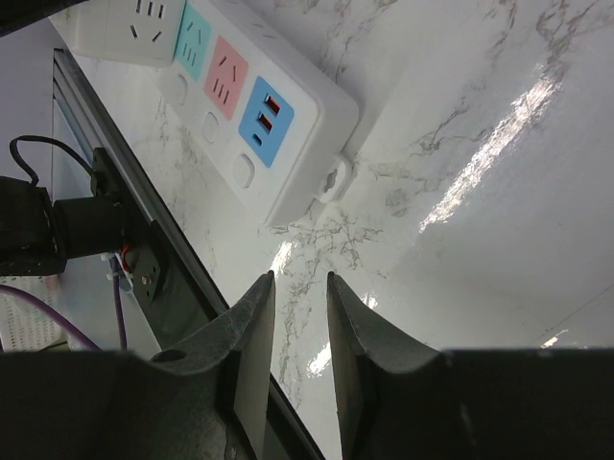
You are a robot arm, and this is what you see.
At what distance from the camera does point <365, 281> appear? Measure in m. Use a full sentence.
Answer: The photo places point <365, 281> at a depth of 0.197 m.
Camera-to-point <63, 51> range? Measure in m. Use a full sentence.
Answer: Measured from the camera, point <63, 51> is 0.541 m away.
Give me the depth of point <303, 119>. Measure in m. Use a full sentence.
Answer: The photo places point <303, 119> at a depth of 0.168 m.
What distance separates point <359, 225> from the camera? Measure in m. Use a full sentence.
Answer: Point <359, 225> lies at roughly 0.194 m from the camera.
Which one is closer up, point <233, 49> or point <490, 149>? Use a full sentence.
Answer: In the comparison between point <233, 49> and point <490, 149>, the closer to the camera is point <490, 149>.
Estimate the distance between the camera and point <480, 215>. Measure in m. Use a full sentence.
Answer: Point <480, 215> has a depth from the camera of 0.149 m.
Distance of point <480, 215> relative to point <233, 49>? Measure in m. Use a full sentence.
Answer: distance from point <233, 49> to point <480, 215> is roughly 0.147 m
